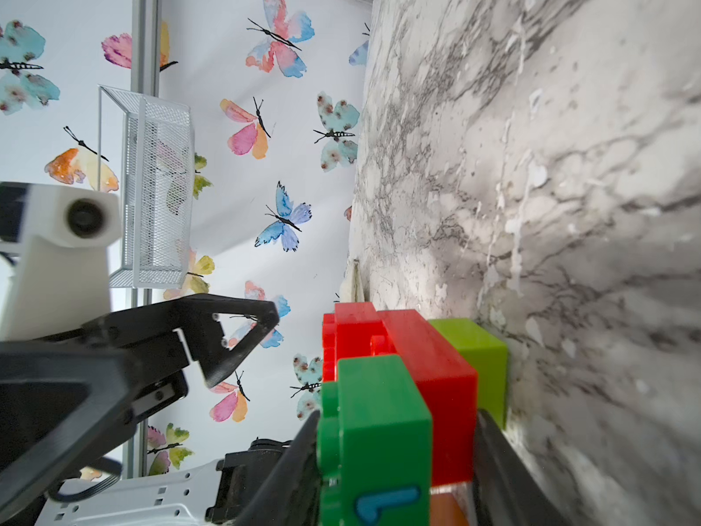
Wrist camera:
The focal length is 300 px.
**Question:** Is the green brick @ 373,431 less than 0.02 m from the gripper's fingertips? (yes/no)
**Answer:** No.

